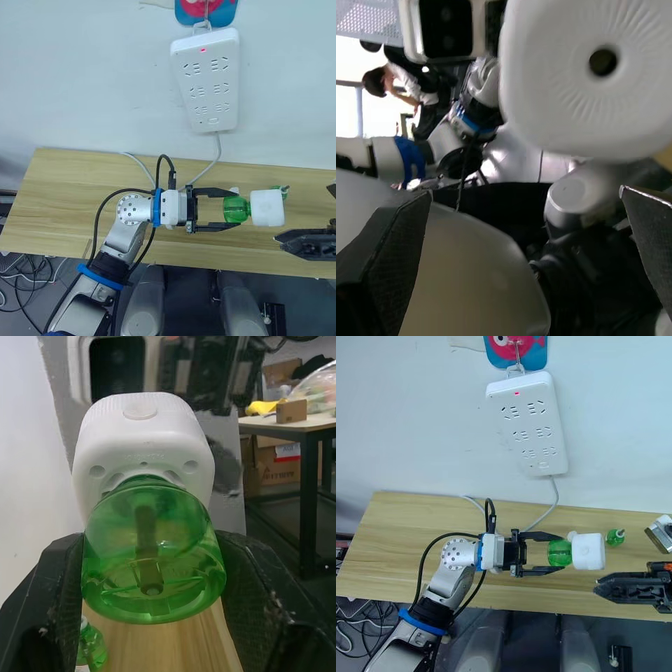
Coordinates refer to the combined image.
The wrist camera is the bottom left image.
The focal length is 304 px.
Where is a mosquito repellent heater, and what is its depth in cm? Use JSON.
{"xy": [145, 443], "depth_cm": 10.1}
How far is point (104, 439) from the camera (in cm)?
10.3
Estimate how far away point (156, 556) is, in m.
0.081
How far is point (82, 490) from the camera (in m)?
0.113
